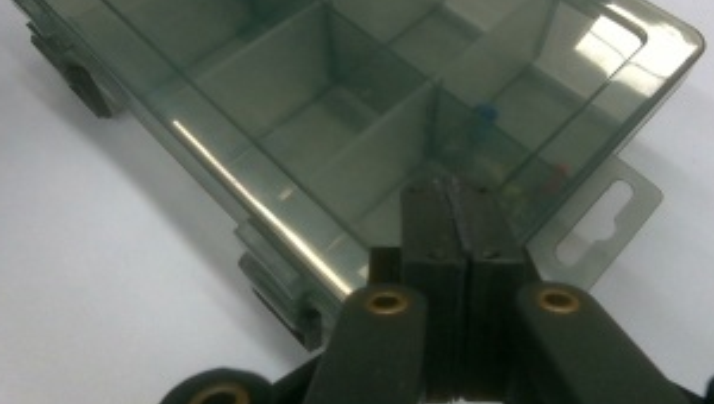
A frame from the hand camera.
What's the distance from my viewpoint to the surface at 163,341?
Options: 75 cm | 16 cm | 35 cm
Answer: 16 cm
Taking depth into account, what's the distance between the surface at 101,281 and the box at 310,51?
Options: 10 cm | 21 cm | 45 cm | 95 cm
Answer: 10 cm
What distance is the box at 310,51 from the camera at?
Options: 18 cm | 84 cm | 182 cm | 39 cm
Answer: 18 cm
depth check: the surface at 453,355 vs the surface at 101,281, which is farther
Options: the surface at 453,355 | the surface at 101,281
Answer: the surface at 101,281
